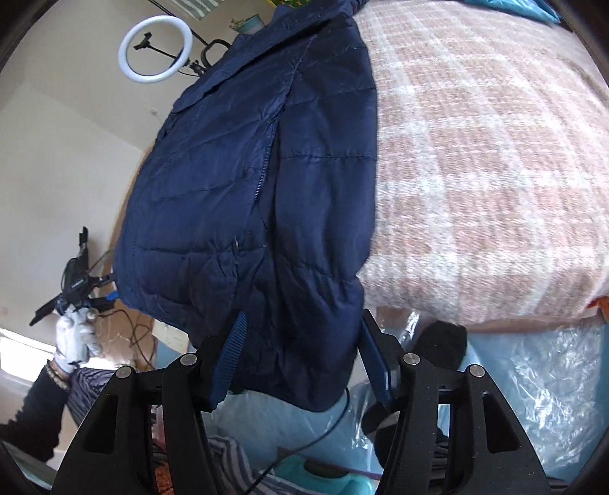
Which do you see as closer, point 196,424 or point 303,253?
point 196,424

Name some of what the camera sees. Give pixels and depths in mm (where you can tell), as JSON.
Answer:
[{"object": "ring light", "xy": [155, 49]}, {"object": "blanket", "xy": [487, 182], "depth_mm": 79}]

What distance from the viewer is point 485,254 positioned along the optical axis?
0.241 feet

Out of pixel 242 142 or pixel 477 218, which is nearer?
pixel 477 218

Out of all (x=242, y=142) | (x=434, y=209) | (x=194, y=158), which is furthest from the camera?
(x=194, y=158)

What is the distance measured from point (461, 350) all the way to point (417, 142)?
1.170ft

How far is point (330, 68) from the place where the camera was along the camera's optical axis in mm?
131

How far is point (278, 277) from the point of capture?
11.7cm

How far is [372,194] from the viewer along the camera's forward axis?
3.75 inches

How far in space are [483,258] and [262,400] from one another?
0.522m

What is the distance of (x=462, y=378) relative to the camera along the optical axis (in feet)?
0.198

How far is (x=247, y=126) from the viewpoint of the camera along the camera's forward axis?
156 millimetres

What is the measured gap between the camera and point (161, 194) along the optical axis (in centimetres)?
20.9

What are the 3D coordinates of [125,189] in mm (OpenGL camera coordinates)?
(-1992, 727, -2041)

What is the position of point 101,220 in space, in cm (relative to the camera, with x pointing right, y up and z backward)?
(-210.0, 35.0, -179.1)

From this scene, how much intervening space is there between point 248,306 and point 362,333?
6.2cm

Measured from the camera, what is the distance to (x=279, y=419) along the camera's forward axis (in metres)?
0.414

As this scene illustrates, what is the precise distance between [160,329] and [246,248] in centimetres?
84.2
